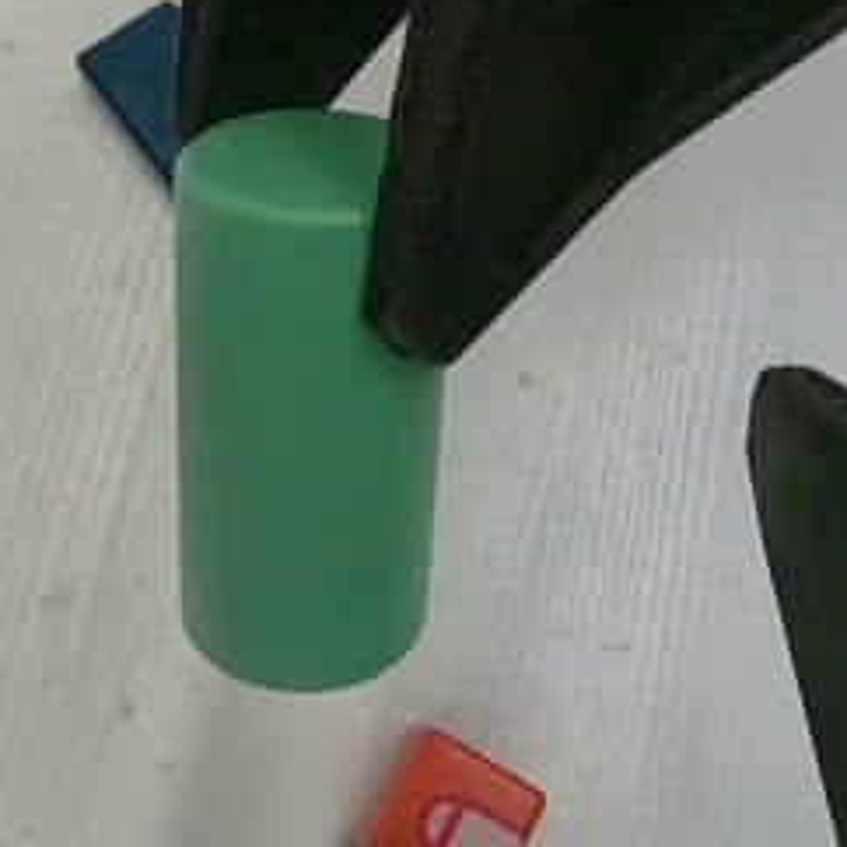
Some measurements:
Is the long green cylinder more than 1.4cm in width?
Yes.
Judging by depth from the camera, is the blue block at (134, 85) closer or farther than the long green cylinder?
farther
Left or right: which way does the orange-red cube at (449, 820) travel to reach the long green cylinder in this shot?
left
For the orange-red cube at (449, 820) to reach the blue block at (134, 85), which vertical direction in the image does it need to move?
up
